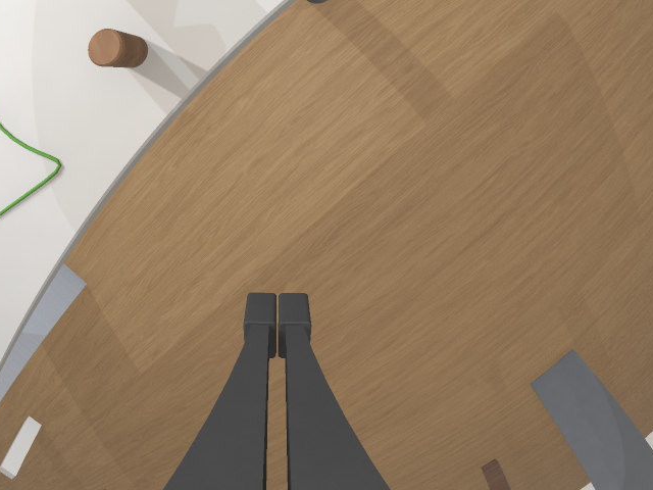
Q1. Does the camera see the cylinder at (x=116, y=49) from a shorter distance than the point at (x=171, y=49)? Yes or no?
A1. Yes

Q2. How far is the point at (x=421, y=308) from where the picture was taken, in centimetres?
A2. The point at (x=421, y=308) sits about 123.7 centimetres away.

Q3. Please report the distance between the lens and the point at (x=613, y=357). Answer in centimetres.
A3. The depth is 159.4 centimetres.

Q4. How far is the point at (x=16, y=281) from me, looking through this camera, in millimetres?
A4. That's 252 millimetres.

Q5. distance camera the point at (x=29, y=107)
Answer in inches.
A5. Roughly 7.8 inches.

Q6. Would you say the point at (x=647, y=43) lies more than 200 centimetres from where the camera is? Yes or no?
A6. No

